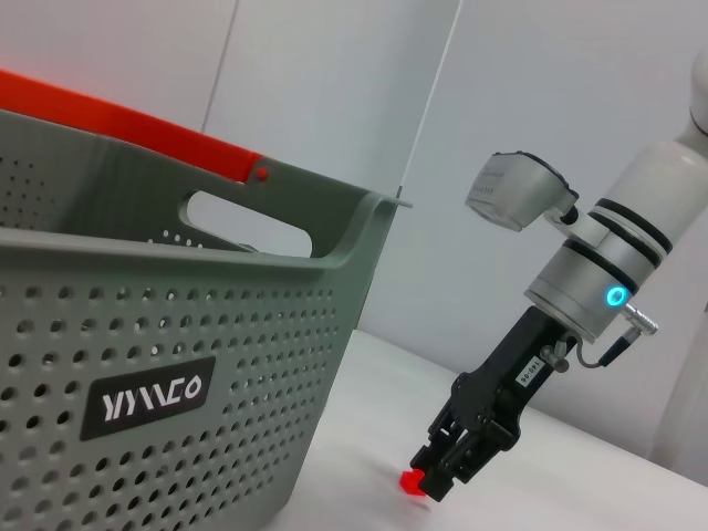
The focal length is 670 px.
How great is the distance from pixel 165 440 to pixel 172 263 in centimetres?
7.4

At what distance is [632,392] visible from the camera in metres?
0.81

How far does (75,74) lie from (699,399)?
737 millimetres

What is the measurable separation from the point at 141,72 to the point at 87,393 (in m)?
0.34

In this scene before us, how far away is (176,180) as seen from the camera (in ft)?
1.55

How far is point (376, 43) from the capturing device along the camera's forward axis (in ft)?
2.45

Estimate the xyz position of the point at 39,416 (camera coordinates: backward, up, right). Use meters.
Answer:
(-0.203, -0.044, -0.092)

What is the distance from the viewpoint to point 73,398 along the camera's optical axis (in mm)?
210

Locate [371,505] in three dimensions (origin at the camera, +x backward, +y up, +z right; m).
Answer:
(-0.443, -0.154, 0.016)

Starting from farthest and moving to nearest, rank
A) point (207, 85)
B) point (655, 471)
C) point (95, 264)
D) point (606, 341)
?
point (606, 341) > point (655, 471) > point (207, 85) > point (95, 264)

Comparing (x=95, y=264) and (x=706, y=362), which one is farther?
(x=706, y=362)

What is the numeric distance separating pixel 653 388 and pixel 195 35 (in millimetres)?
637

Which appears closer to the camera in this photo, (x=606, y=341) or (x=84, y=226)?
(x=84, y=226)

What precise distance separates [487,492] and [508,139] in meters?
0.48

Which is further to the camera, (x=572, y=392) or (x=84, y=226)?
(x=572, y=392)

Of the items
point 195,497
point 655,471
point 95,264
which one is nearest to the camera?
point 95,264

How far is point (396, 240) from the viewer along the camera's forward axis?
917mm

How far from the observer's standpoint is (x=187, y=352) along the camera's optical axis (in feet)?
0.81

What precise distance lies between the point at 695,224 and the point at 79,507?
2.448ft

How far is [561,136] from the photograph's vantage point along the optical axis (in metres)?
0.82

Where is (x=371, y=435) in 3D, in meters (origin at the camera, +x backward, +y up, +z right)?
(-0.559, -0.137, 0.020)

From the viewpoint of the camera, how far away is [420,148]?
2.952 feet

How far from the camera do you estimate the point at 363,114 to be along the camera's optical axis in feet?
2.54
